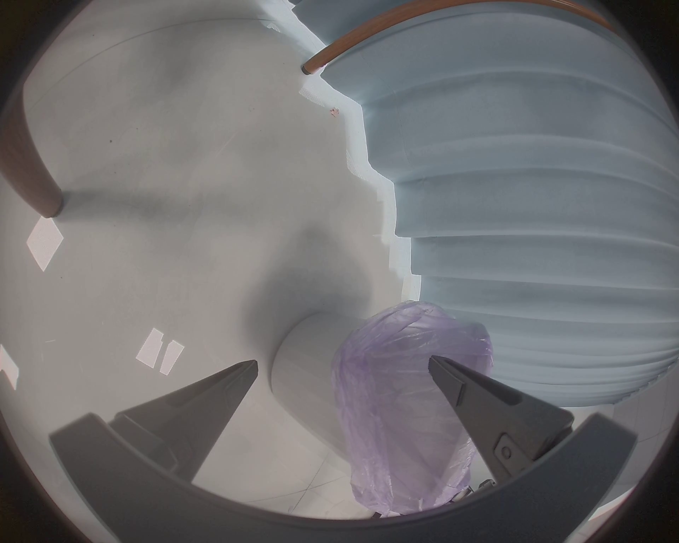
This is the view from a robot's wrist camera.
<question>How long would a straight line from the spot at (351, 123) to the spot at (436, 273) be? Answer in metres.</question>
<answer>0.475 metres.</answer>
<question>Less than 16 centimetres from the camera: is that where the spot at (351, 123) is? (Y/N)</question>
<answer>N.</answer>
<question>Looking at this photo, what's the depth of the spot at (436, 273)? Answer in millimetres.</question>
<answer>534 millimetres.</answer>
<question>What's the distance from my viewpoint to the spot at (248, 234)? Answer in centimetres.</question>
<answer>20.4 centimetres.</answer>
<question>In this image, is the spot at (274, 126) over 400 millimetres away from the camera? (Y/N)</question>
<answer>N.</answer>
